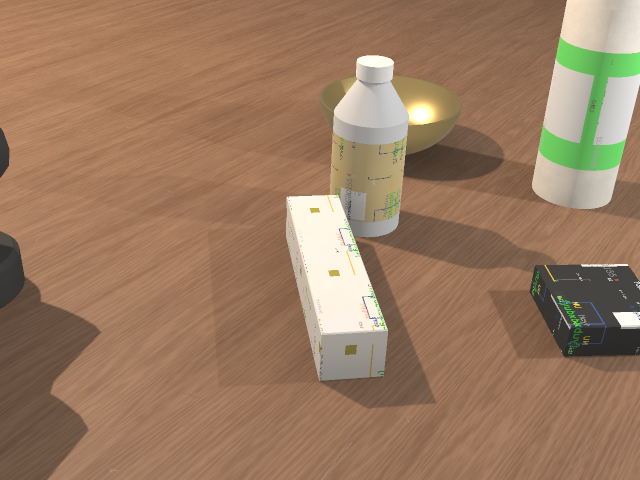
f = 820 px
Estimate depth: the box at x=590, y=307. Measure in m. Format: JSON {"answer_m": 0.582}
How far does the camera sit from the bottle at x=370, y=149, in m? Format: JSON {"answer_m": 0.665}
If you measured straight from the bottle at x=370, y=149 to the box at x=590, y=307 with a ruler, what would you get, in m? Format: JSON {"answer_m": 0.212}
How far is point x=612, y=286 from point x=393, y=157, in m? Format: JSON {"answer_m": 0.200}
